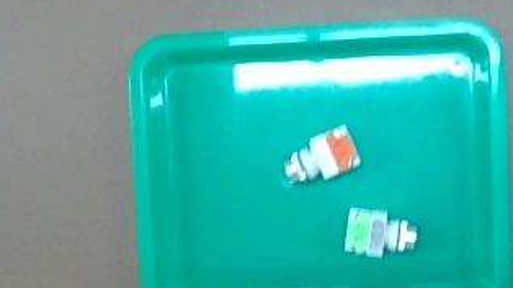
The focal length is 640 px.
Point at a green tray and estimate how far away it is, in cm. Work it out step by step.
Pixel: (242, 246)
Endpoints: (134, 184), (508, 167)
Size in the image = √((508 − 134)² + (184 − 167)²) = 374 px
Physical size ≈ 33.4 cm
Distance from the camera = focal length × physical size / size in the image = 640 × 33.4 / 374 = 57.2 cm
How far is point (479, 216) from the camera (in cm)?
57.5
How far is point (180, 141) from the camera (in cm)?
59.6
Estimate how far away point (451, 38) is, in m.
0.555
